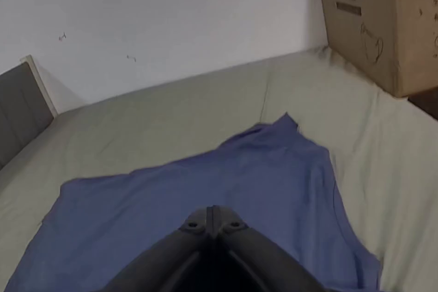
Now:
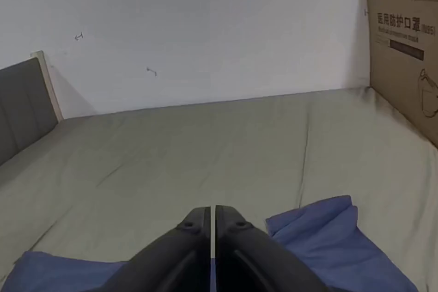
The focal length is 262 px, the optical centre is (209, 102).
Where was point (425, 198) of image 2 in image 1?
[365, 128]
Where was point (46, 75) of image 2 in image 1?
[37, 76]
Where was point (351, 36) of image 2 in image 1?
[304, 3]
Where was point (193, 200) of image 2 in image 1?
[173, 152]
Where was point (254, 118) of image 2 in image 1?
[223, 85]
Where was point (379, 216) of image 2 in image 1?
[322, 144]
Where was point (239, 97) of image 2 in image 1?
[210, 70]
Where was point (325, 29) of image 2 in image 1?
[280, 0]
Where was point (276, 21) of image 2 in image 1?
out of view
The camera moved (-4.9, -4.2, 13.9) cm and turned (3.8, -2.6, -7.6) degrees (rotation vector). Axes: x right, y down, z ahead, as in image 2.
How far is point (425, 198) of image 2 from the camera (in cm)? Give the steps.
Match in image 1: (365, 128)
Lens distortion: too large to triangulate
Depth ≈ 37.0 cm
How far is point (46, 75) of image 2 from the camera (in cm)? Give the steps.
Match in image 1: (37, 76)
Lens distortion: too large to triangulate
Depth ≈ 118.7 cm
